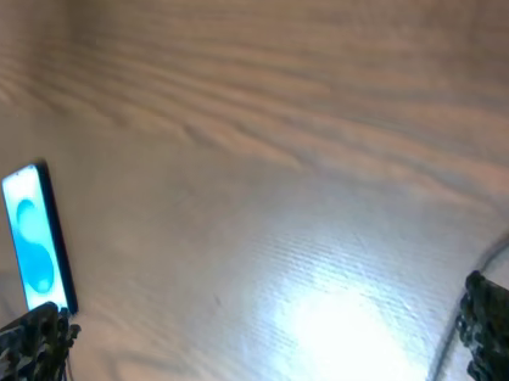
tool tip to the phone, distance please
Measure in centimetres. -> 37.7 centimeters.
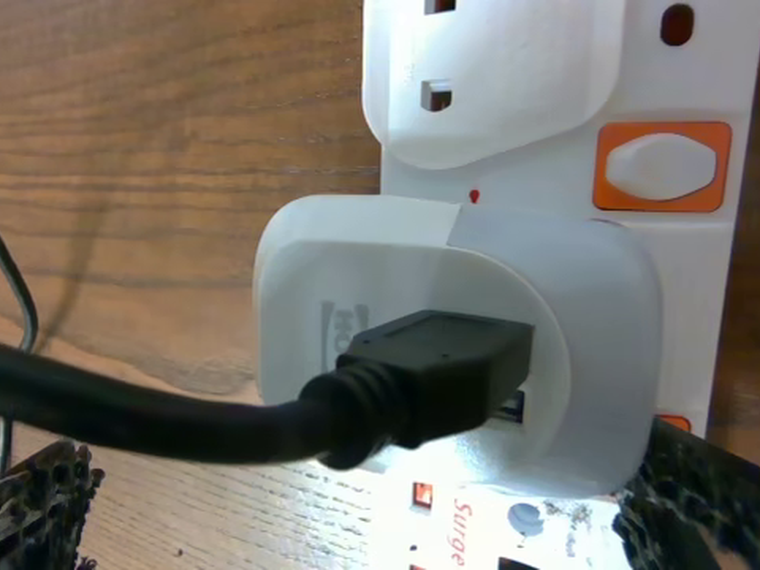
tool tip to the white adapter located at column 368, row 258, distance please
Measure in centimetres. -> 4.2 centimeters.
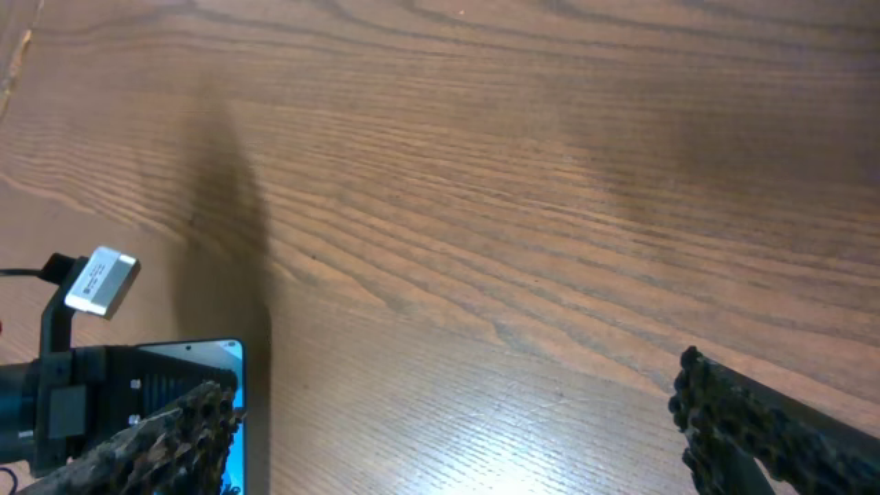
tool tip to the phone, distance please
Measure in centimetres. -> 28.2 centimeters.
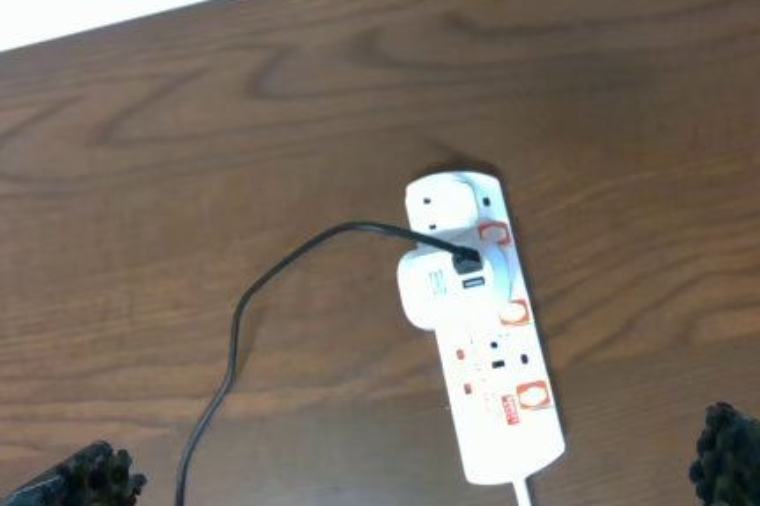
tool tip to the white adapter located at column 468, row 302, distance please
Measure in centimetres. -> 26.2 centimeters.
